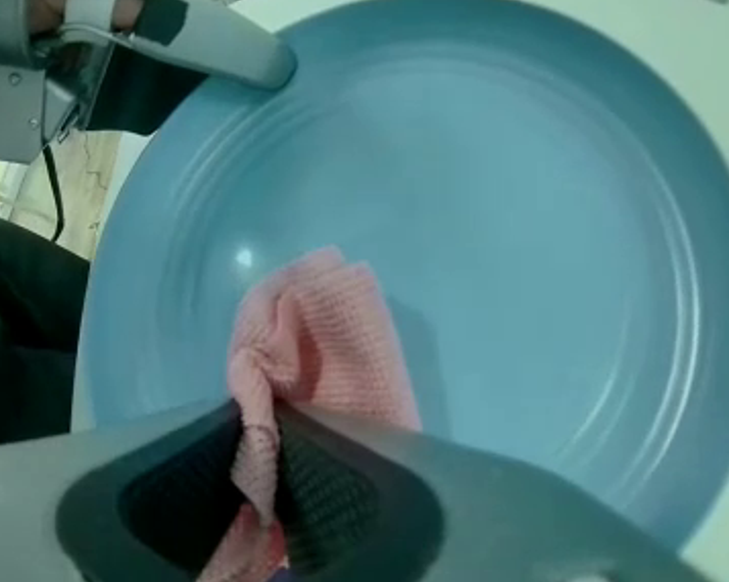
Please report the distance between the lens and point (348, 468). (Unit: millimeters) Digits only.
72
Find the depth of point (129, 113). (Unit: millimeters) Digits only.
121
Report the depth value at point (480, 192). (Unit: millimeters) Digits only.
133
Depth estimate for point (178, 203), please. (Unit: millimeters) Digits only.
131
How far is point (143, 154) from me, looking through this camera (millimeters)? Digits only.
115
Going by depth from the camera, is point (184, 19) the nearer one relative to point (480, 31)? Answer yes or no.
Yes
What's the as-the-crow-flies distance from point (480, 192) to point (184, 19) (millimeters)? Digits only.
146
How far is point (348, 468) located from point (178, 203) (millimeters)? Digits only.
138
